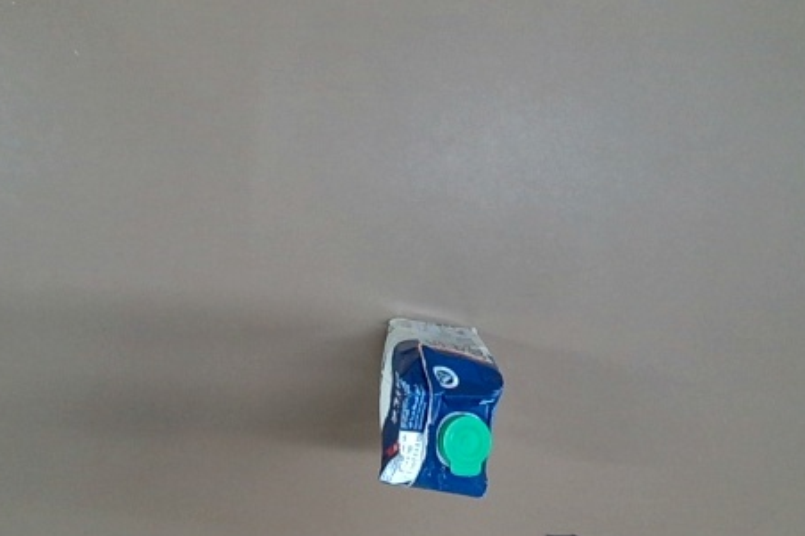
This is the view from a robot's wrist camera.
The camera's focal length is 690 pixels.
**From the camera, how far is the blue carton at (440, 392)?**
Somewhere near 40.6 cm.

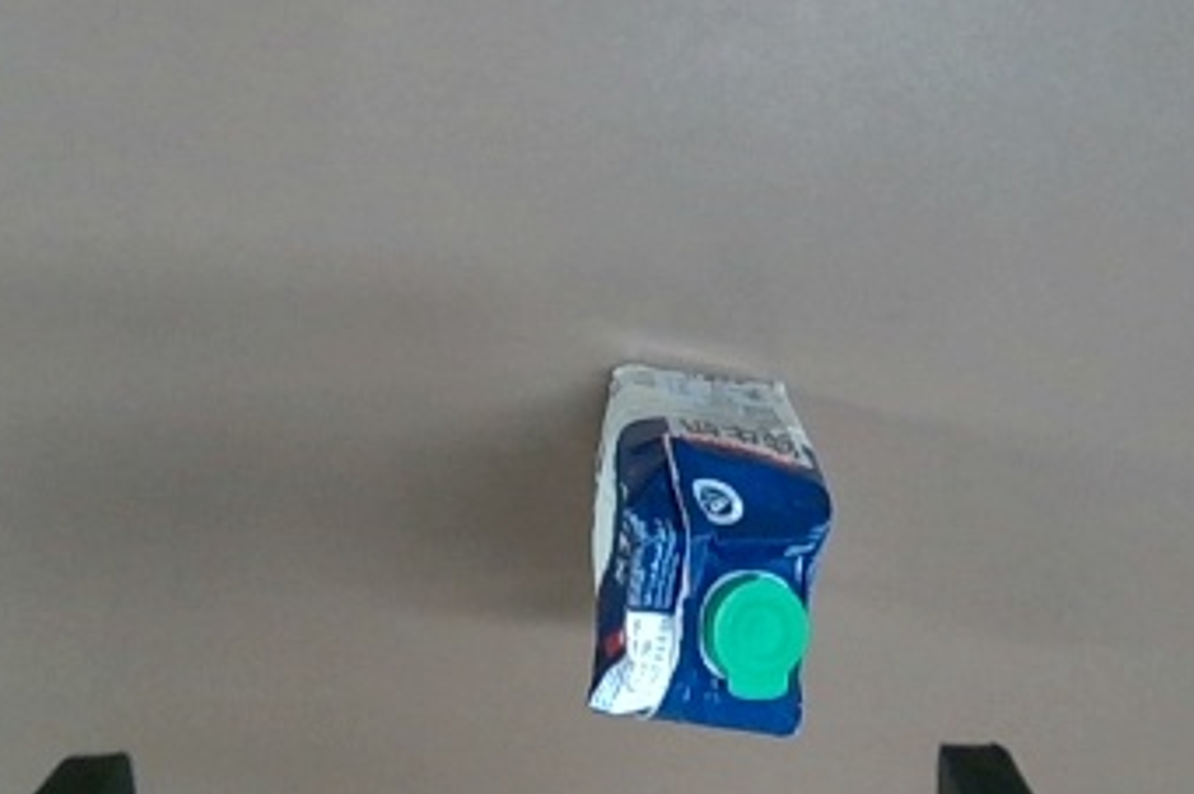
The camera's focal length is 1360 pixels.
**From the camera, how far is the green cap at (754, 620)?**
Somewhere near 40.1 cm.

